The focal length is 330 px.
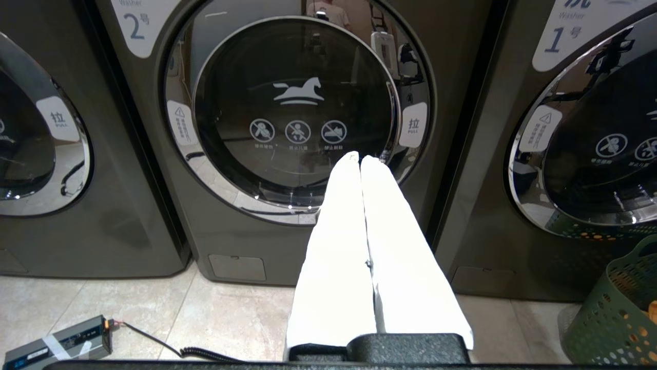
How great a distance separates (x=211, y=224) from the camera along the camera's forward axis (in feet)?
2.901

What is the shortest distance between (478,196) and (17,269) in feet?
4.468

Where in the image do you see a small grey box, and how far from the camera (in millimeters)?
[57,344], 884 millimeters

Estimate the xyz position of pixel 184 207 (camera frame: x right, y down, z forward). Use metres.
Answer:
(-0.366, 0.047, 0.852)

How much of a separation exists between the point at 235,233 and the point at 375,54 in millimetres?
570

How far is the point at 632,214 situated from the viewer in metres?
0.766

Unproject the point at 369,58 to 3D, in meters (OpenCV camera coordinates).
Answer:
(0.071, -0.232, 0.609)

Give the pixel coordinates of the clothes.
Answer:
(652,311)

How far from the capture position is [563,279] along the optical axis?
0.947 meters

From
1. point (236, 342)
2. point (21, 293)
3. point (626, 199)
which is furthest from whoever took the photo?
point (21, 293)

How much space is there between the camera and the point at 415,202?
0.832 metres

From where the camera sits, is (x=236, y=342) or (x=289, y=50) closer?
(x=289, y=50)

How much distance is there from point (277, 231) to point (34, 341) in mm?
705

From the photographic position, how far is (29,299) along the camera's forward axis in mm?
1023

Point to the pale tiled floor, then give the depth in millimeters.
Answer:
(154, 308), 999 millimeters

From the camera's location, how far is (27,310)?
3.284 ft

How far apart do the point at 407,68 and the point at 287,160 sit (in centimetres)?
31.4

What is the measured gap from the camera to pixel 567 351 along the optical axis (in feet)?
2.964

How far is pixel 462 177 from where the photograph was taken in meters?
0.787
